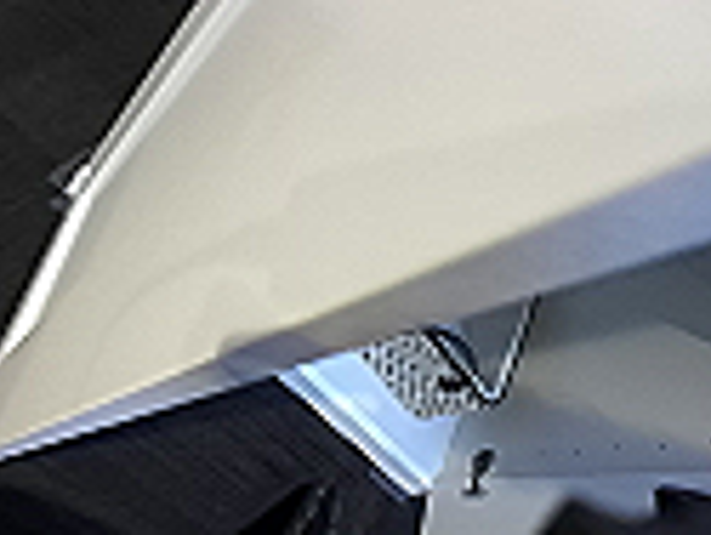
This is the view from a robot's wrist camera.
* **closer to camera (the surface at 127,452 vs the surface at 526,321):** the surface at 127,452
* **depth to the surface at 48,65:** 80.8 cm
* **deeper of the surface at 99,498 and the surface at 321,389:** the surface at 321,389
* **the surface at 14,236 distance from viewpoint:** 71.0 cm
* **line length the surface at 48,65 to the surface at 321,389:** 65.2 cm
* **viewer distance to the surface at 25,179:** 73.9 cm
